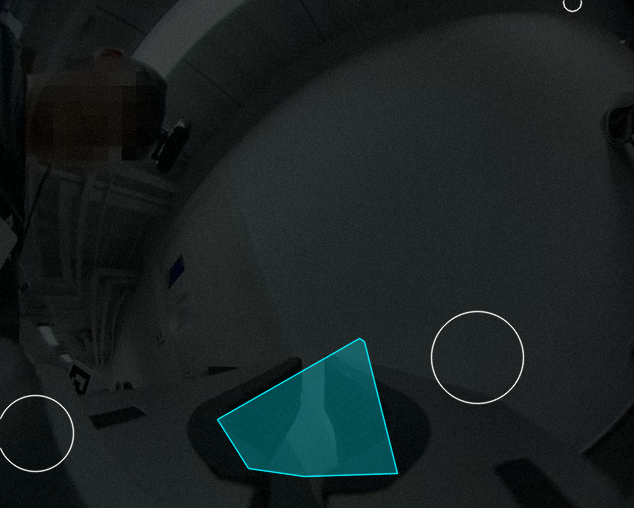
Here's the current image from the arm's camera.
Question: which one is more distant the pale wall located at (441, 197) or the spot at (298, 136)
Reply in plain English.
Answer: The spot at (298, 136), it's more distant.

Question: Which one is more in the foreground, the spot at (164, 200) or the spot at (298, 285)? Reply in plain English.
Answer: Going with the spot at (298, 285).

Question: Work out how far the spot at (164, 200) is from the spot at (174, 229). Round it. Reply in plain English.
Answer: Roughly 12 inches in a straight line.

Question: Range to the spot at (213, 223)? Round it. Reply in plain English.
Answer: It's 38 inches away.

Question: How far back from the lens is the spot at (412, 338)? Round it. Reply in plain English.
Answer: Approximately 19 inches.

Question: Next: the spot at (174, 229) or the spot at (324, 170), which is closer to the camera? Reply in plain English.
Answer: The spot at (324, 170) is in front.

